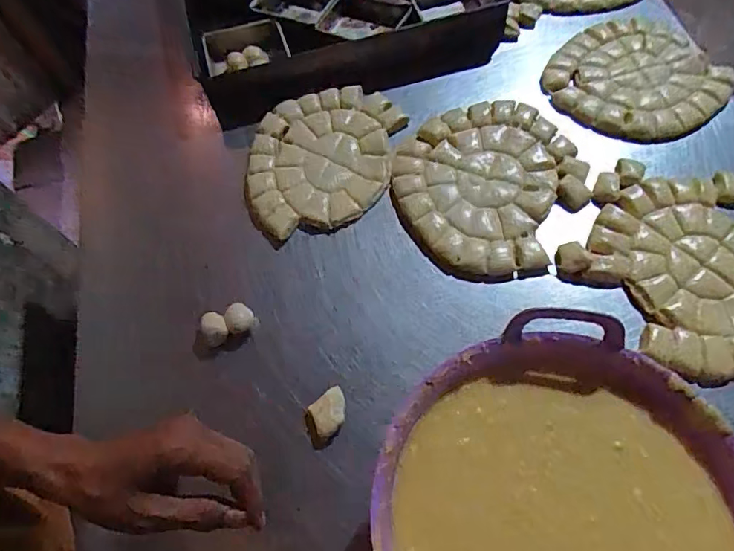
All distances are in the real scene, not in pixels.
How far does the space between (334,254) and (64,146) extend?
1704mm

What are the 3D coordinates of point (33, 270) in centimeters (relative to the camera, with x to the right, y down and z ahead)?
(-82.0, -1.3, 124.4)

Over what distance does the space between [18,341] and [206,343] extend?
2.844 feet

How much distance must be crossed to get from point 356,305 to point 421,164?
201 millimetres

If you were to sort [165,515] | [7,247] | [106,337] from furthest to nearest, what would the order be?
[7,247] > [106,337] > [165,515]

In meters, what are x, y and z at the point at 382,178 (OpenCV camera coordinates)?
(0.020, -0.121, 0.635)

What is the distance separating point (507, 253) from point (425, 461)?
0.874 ft

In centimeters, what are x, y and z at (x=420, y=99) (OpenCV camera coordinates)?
(7.6, -24.9, 71.7)

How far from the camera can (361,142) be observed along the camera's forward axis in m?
0.665

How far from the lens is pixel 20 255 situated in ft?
3.986

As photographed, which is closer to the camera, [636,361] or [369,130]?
[636,361]

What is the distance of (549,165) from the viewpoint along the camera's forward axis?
0.634 m

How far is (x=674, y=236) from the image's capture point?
1.905ft

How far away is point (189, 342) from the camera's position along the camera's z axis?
0.566 metres

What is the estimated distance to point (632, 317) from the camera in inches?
21.61

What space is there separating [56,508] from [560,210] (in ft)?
1.917

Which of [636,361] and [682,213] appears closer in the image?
[636,361]

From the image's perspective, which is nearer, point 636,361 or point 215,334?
point 636,361

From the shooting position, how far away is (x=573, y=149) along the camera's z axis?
64.4 centimetres

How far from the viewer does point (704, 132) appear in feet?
2.159

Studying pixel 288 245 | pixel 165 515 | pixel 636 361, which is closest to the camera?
pixel 165 515

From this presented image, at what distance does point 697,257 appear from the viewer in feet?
1.855

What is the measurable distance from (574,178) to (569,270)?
0.405 feet
